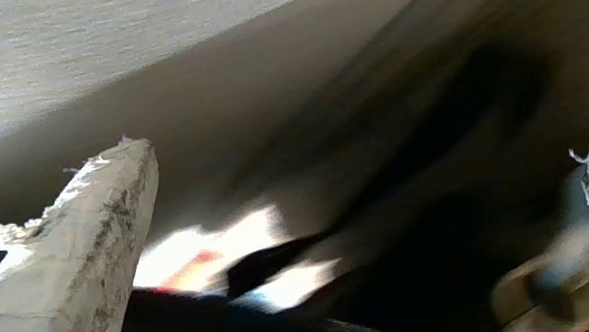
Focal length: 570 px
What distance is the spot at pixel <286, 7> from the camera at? About 16.9 cm.
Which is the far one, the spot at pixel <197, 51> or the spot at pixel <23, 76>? The spot at pixel <197, 51>.
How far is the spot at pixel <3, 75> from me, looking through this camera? About 12.1 cm.
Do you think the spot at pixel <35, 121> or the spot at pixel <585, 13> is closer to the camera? The spot at pixel <35, 121>.
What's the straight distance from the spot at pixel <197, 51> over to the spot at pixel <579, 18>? About 18.6 cm.
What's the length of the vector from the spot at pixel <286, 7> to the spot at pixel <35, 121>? About 7.5 cm.
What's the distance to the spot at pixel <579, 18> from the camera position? About 25.6 cm.
